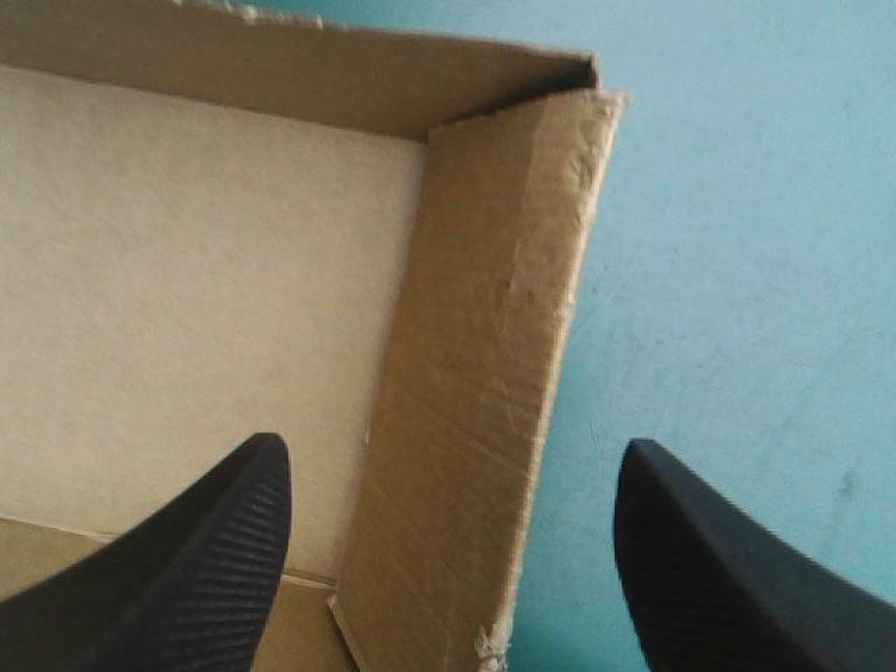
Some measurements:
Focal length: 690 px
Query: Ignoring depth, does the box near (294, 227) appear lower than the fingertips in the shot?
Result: no
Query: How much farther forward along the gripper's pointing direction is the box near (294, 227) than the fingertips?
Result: about 14.1 centimetres
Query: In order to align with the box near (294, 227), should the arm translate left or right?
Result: left
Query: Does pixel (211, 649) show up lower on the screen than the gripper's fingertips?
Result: yes
